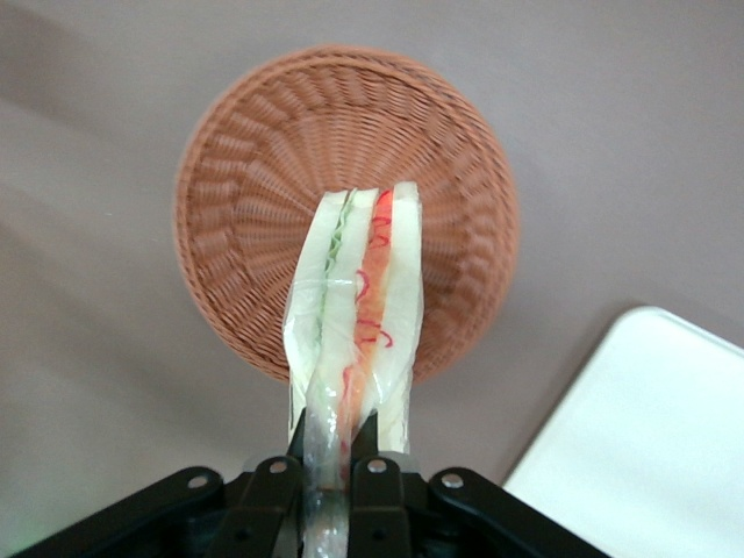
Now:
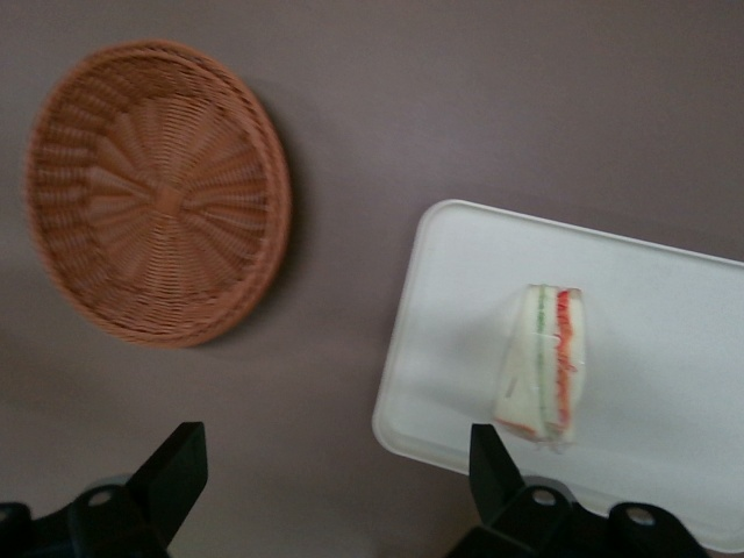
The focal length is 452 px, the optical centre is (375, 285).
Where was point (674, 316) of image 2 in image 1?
out of view
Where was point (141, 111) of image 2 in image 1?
[333, 115]
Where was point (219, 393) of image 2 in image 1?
hidden
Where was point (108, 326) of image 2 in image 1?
[252, 355]
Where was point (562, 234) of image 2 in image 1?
out of view
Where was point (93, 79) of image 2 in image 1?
[301, 75]
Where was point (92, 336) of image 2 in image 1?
[202, 341]
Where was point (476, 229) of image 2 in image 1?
[664, 338]
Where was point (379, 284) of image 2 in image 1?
[546, 365]
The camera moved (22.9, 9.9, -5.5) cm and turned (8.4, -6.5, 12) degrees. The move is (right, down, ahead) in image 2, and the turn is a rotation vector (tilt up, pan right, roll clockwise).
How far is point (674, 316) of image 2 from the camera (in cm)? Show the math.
Same point in image 1: out of view, so can't triangulate
Estimated depth ≈ 41.0 cm
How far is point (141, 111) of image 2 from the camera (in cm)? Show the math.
Same point in image 1: (333, 115)
Lens distortion: small
Without the rotation = (333, 115) rotated by (-8.4, 6.5, -12) degrees = (359, 194)
Disparity in x = 359 - 141 = 218 px
Pixels from centre = 359 - 375 = -16 px
Depth = (focal length · move right - pixels from centre · move ahead) / disparity = (452 · 22.9 - (-16) · (-5.5)) / 218 = (10350.8 - 88) / 218 = 10262.8 / 218 = 47.1 cm
